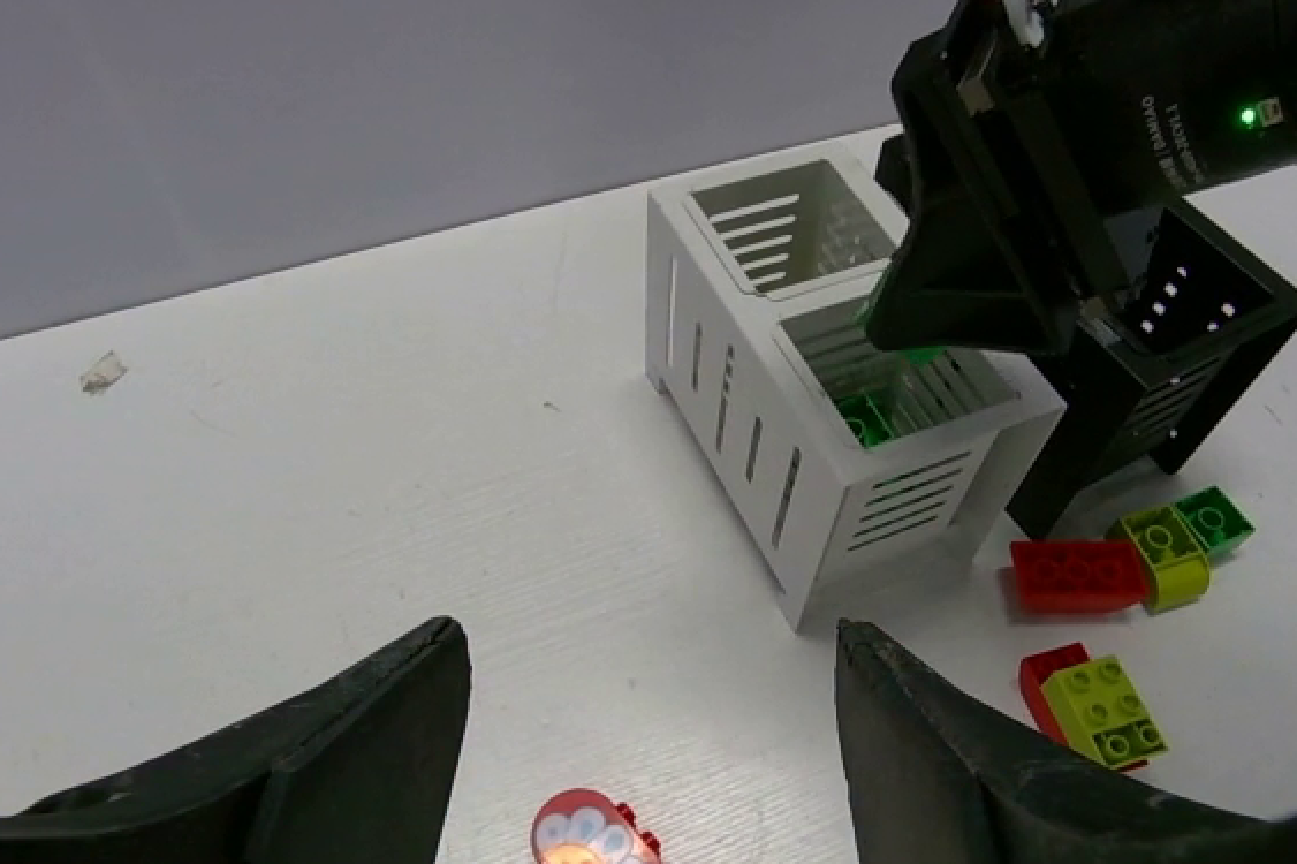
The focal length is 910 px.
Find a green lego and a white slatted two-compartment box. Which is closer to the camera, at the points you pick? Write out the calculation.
Green lego: pixel (1104, 720), depth ≈ 39.2 cm
White slatted two-compartment box: pixel (865, 461), depth ≈ 35.1 cm
Comparison: 35.1 < 39.2
Closer to the camera: white slatted two-compartment box
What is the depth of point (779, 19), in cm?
56.8
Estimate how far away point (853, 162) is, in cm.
44.7
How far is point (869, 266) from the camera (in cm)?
40.8
